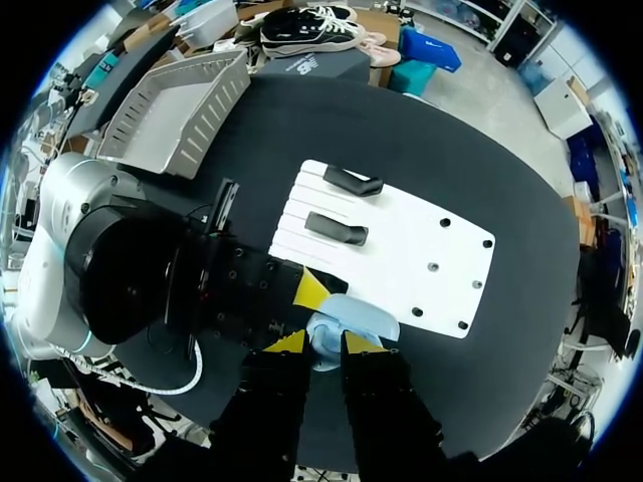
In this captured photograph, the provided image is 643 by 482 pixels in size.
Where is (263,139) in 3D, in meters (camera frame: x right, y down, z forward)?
(-0.092, -0.168, 0.273)

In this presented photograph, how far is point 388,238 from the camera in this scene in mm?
251

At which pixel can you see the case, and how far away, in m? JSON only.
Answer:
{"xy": [342, 329], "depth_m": 0.103}

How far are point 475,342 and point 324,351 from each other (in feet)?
0.94

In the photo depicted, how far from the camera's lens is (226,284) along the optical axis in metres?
0.12

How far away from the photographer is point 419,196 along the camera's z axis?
25.8 centimetres

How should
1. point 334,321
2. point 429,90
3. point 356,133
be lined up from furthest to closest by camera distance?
point 429,90
point 356,133
point 334,321

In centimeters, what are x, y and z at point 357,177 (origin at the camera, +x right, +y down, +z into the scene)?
(3.7, -8.9, 23.8)

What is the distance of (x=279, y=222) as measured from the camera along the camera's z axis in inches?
10.18

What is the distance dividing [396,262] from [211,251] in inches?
8.13

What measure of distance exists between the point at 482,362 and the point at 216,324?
1.241ft

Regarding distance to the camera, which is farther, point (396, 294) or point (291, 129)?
point (291, 129)

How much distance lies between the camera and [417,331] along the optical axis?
25.2 cm

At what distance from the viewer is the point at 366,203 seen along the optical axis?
0.25 meters

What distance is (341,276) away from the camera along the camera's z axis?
252 mm

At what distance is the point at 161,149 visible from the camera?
19.6cm

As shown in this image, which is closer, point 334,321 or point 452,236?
point 334,321

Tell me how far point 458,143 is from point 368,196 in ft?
0.65
